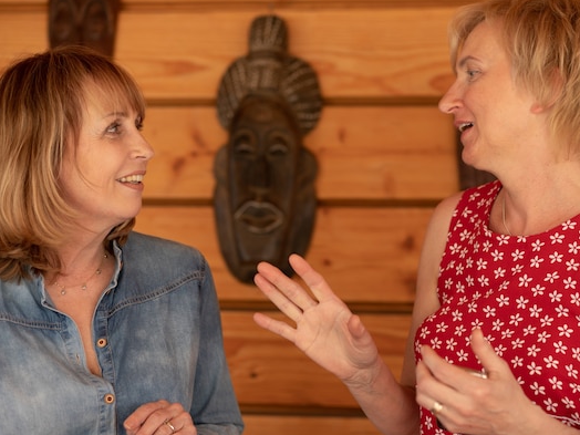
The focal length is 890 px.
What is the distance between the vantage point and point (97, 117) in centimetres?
154

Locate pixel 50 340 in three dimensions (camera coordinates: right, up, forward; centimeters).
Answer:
(-40, -21, 150)

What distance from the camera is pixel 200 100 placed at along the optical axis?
7.91 ft

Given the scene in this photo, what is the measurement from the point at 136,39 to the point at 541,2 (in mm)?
1260

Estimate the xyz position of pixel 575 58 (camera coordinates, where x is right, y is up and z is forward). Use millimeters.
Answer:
(474, 265, 1465)

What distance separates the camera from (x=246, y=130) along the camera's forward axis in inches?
89.9

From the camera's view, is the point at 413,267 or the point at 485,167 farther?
the point at 413,267

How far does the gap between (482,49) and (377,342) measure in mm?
1009

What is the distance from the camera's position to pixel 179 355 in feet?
5.23

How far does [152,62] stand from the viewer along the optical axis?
2436mm

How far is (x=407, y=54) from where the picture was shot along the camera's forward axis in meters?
2.34

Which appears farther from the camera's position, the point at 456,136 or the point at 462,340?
the point at 456,136

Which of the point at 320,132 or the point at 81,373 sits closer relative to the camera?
the point at 81,373

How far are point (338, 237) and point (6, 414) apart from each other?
3.75 ft

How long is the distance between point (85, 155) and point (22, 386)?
398 millimetres

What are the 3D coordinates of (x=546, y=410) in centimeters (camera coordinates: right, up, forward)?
(41, -30, 139)

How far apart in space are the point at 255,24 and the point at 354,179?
1.59 feet

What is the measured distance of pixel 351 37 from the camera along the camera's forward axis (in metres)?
2.35

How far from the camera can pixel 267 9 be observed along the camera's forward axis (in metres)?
2.39

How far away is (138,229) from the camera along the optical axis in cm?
244

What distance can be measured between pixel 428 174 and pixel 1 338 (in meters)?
1.25
